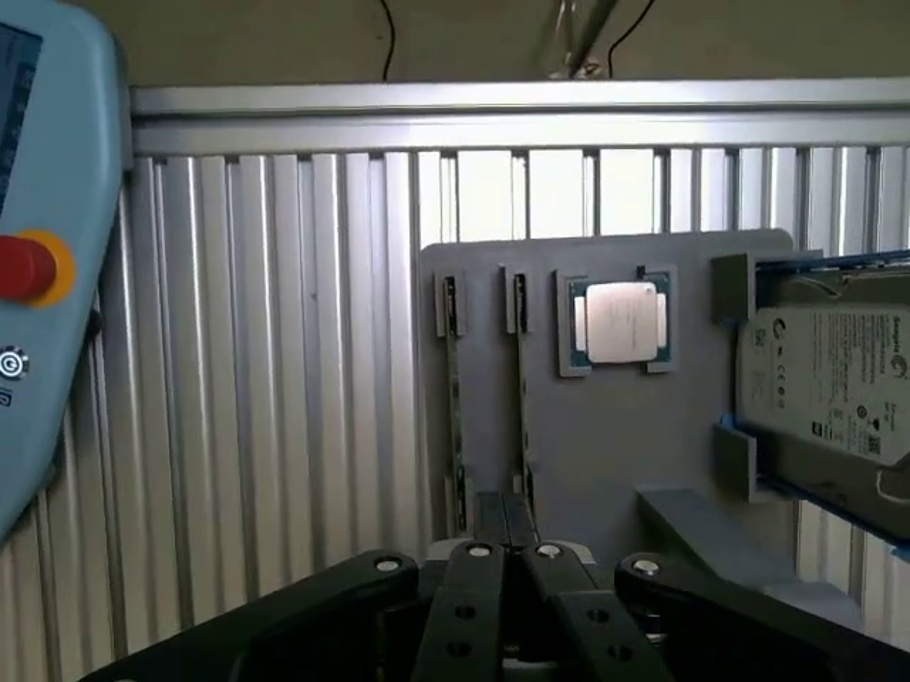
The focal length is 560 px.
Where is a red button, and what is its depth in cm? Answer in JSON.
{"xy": [26, 263], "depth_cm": 24.9}
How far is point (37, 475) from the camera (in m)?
0.286
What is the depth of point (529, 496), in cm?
30.2
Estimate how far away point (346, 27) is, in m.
1.119
